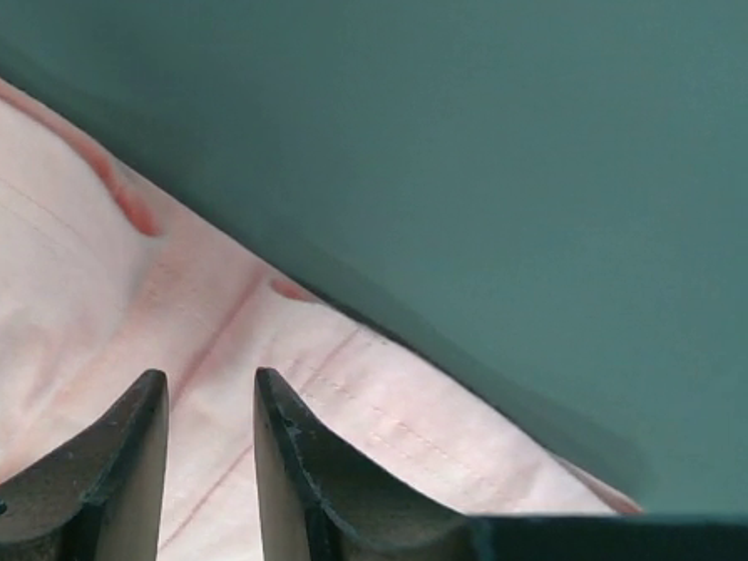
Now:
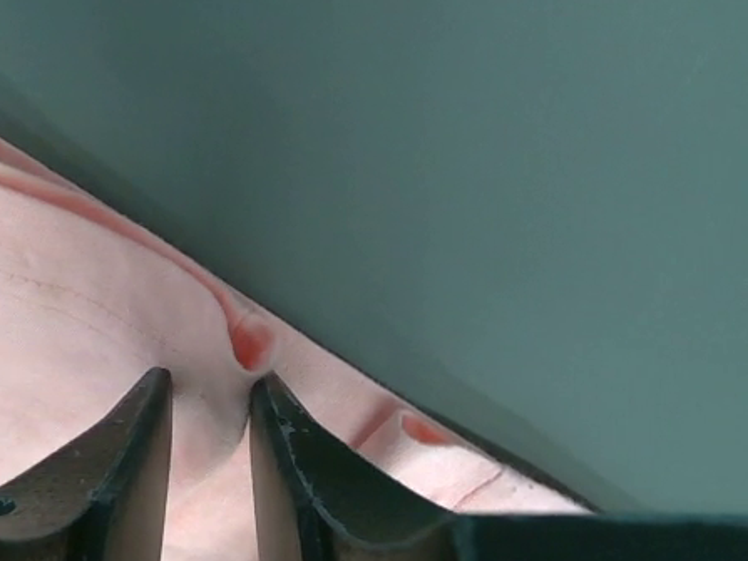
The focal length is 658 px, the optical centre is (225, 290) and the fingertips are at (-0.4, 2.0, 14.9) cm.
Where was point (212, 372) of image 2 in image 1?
[108, 247]
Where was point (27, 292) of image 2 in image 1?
out of view
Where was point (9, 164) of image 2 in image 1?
out of view
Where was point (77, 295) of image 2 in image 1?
out of view
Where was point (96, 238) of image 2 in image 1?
out of view
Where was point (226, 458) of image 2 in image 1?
[119, 329]
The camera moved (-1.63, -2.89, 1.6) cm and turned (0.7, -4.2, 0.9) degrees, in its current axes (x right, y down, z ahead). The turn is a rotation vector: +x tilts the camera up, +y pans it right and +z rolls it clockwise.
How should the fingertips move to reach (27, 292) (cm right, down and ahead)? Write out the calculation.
Match in image 1: out of view, so can't triangulate
Depth ~ 14.7 cm
Right of the camera = (x - centre x) * depth / focal length = (27 - 225) * 14.7 / 658 = -4.4 cm
Down from the camera = (y - centre y) * depth / focal length = (292 - 290) * 14.7 / 658 = 0.0 cm
From the fingertips = (right, down, depth) - fingertips = (-4.4, 0.0, 14.7) - (-0.4, 2.0, 14.9) = (-4.0, -2.0, -0.2) cm
Between the fingers? maybe
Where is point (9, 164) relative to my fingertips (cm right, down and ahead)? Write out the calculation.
Match in image 1: out of view, so can't triangulate
Depth ~ 13.9 cm
Right of the camera = (x - centre x) * depth / focal length = (9 - 225) * 13.9 / 658 = -4.6 cm
Down from the camera = (y - centre y) * depth / focal length = (164 - 290) * 13.9 / 658 = -2.7 cm
From the fingertips = (right, down, depth) - fingertips = (-4.6, -2.7, 13.9) - (-0.4, 2.0, 14.9) = (-4.2, -4.7, -1.0) cm
Between the fingers? no
